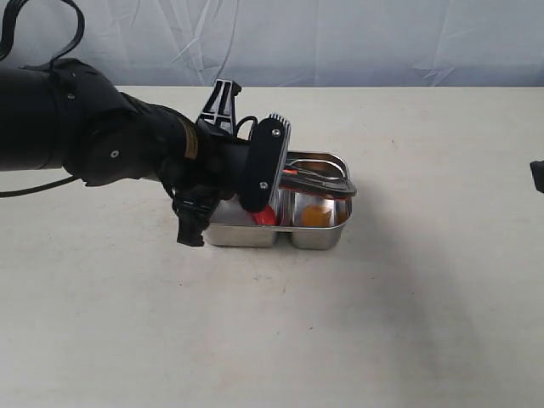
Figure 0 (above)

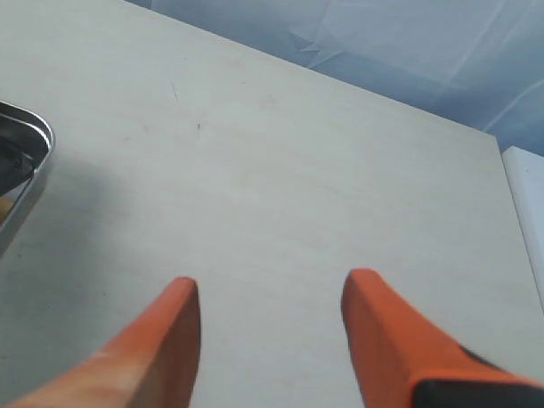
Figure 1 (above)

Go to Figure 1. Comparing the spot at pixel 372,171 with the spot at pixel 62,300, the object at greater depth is the spot at pixel 372,171.
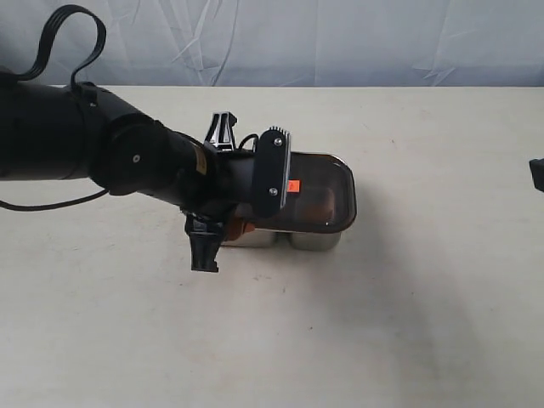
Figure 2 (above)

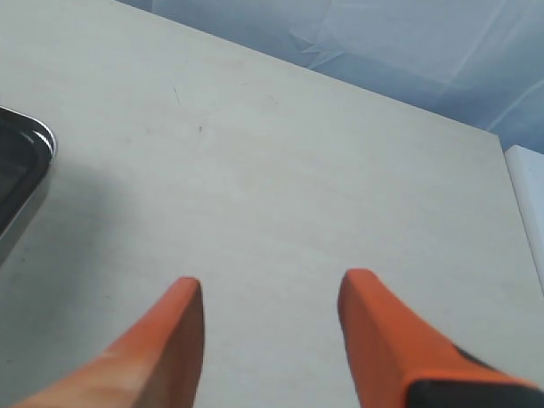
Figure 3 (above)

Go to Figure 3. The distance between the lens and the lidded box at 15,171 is 411 millimeters.
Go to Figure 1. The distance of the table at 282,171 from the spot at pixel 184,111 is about 137 millimeters.
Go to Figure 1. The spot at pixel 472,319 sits 499 millimeters from the camera.
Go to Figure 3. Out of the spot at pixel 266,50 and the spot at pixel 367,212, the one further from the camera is the spot at pixel 266,50.
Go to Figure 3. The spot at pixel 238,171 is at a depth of 499 millimeters.
